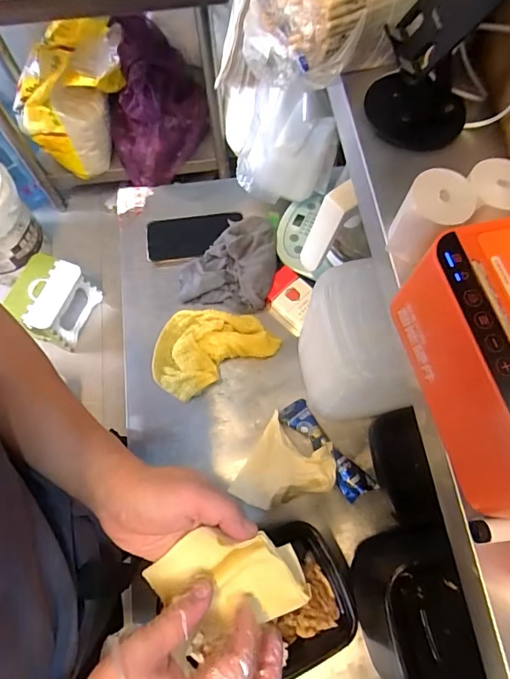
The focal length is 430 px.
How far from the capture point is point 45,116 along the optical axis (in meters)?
1.466

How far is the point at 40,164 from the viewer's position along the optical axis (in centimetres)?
161.2

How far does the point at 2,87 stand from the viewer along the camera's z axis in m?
1.615

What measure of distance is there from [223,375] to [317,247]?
23.1 cm

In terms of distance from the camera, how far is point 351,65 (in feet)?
1.340

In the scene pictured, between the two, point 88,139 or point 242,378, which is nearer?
point 242,378

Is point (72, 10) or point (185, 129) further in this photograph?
point (185, 129)

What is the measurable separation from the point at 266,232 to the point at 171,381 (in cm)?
27.5

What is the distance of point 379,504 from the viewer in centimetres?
56.1

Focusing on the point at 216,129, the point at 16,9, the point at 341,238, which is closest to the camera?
the point at 341,238

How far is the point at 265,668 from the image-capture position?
0.335 m

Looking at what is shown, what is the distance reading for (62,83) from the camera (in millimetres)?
1503

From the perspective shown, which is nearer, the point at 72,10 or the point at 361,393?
the point at 361,393

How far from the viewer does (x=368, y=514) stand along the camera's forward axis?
1.834ft

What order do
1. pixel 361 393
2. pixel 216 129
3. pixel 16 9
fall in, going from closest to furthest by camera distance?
pixel 361 393 → pixel 16 9 → pixel 216 129

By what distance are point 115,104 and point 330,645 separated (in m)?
1.719

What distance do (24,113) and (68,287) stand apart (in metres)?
0.620

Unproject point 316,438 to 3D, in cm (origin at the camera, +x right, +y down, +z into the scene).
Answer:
(8.0, 12.9, 56.0)

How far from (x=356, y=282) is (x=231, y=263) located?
27.2 cm

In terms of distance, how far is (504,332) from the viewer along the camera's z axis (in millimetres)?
239

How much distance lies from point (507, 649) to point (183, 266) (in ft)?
1.967

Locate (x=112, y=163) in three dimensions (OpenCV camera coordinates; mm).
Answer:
(-546, -675, 1646)

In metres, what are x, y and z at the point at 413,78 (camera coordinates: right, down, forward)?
(0.128, -0.211, 0.347)
